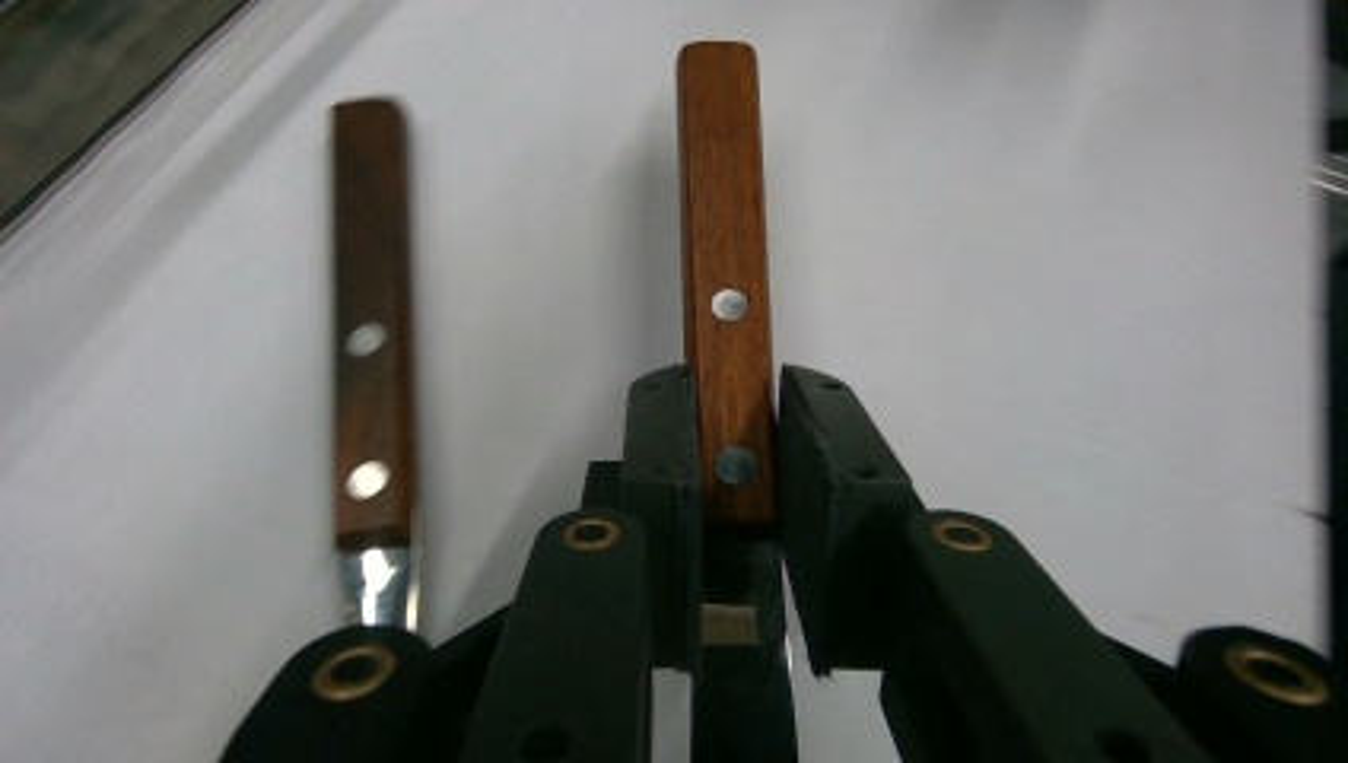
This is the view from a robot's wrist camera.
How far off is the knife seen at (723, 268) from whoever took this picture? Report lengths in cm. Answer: 9.9 cm.
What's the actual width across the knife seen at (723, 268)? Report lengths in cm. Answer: 1.2 cm.
